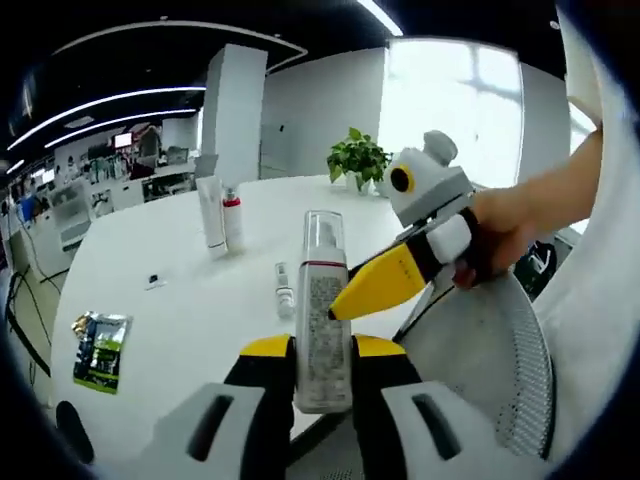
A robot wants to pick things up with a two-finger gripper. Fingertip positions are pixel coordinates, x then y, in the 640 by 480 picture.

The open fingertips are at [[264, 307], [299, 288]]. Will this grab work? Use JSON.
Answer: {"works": true}

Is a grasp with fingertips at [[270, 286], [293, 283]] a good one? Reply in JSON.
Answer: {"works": true}

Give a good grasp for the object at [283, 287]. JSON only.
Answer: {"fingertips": [[271, 292], [294, 290]]}

